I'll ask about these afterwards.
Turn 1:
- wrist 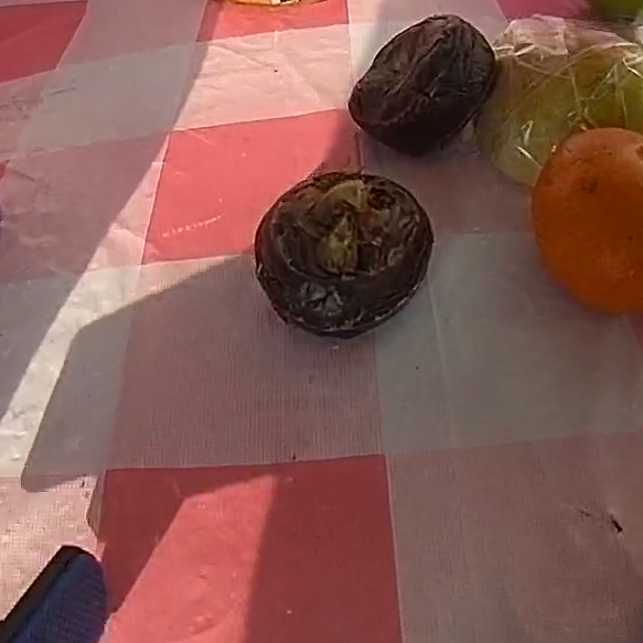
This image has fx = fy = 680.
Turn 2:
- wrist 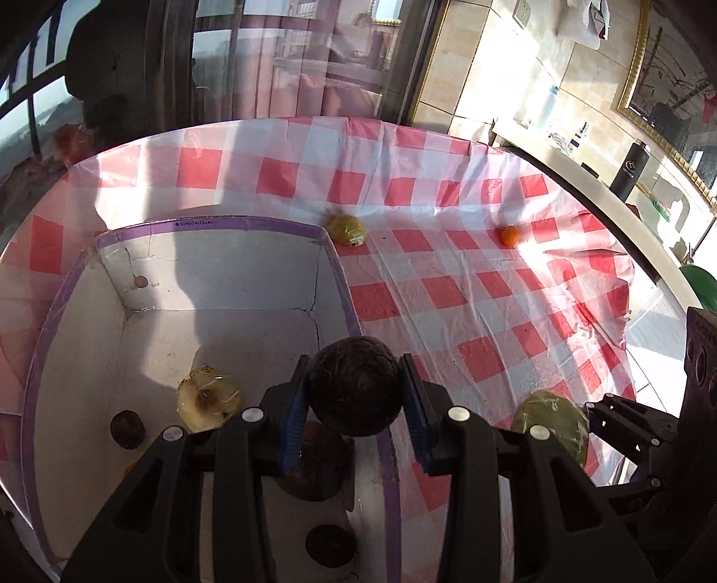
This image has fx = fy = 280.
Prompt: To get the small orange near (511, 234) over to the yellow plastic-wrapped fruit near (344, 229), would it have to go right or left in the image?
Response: left

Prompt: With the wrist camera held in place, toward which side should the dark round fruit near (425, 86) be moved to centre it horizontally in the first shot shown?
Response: left

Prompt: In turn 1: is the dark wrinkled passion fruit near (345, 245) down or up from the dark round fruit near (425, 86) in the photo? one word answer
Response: down

